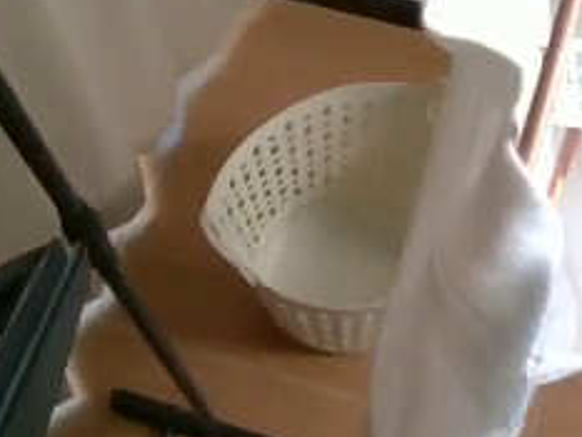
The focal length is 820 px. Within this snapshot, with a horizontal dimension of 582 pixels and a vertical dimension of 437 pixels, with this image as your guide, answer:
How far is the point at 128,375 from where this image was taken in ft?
4.738

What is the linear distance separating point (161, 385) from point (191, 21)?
66.5 centimetres

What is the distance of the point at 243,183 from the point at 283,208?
0.188m

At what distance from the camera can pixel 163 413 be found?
1.386 m

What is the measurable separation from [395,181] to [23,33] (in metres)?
0.698

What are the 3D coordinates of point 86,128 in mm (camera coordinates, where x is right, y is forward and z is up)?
(-306, 1240, 132)

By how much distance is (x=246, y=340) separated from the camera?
1.459 metres

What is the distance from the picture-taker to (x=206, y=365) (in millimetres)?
1445

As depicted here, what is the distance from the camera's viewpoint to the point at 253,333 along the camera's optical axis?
4.806ft

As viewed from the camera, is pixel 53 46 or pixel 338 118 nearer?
pixel 53 46

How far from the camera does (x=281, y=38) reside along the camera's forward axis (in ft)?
5.846

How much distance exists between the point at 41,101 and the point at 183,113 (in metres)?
0.619

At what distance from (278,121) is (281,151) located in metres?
0.073

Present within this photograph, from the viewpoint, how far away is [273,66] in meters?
1.748

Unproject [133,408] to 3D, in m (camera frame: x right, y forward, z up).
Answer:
(-0.275, 1.398, -0.331)

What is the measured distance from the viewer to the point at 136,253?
1566mm

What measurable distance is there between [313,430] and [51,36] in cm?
74.8

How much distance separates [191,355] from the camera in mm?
1456

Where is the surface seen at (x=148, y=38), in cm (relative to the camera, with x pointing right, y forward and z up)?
(-23.1, 135.8, 28.9)
